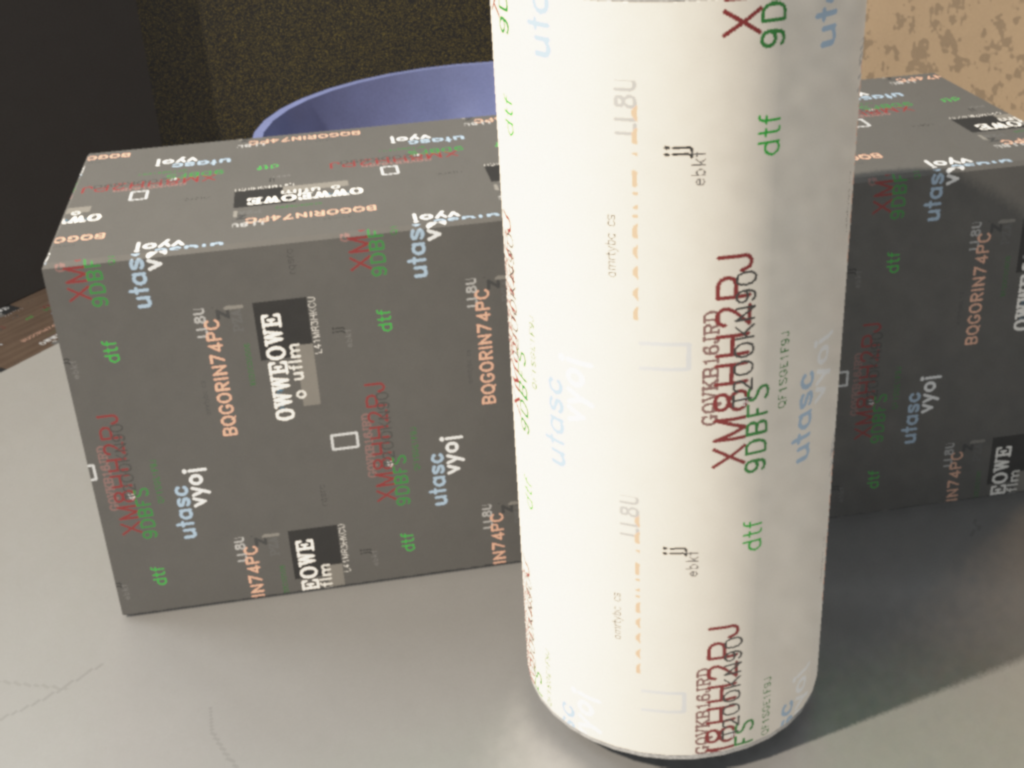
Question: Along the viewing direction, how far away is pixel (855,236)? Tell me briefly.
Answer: Around 26 cm.

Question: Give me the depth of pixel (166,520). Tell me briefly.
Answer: Maybe 26 cm.

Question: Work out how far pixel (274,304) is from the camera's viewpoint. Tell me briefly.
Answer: Depth: 24 cm.

